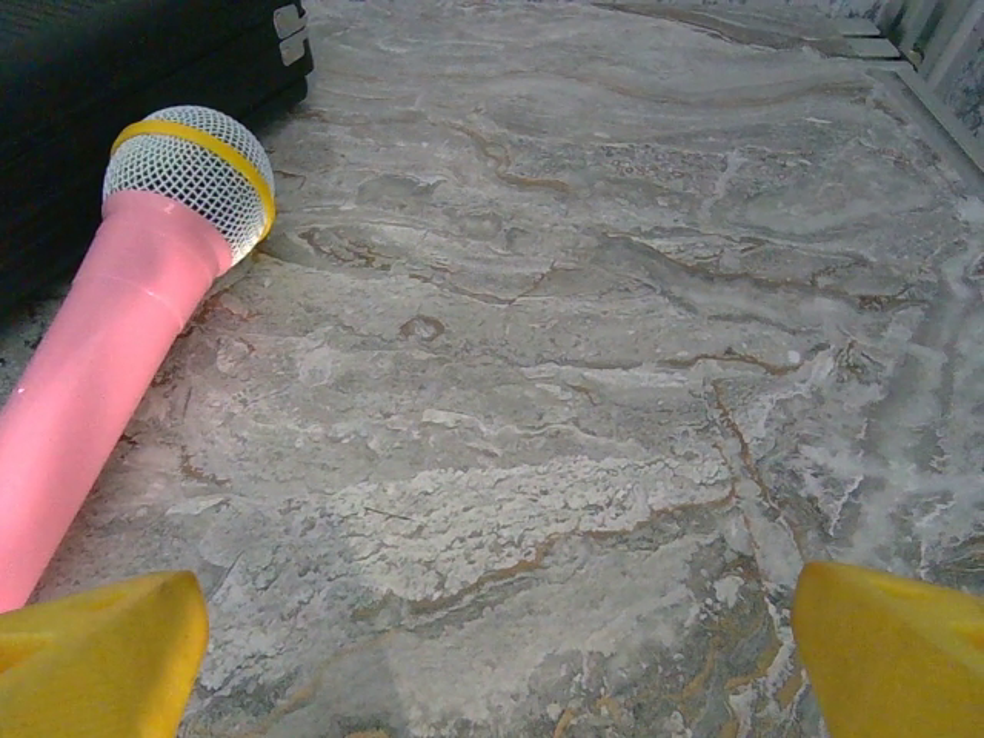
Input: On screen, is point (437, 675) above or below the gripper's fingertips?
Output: Point (437, 675) appears below the gripper's fingertips in the frame.
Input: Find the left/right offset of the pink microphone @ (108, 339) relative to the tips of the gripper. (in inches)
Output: For the pink microphone @ (108, 339): 4.1 in to the left.
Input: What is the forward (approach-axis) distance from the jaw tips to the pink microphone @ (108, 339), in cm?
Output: 7.8 cm or so.
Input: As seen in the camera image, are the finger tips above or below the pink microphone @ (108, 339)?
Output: The finger tips appear below the pink microphone @ (108, 339) in the camera image.
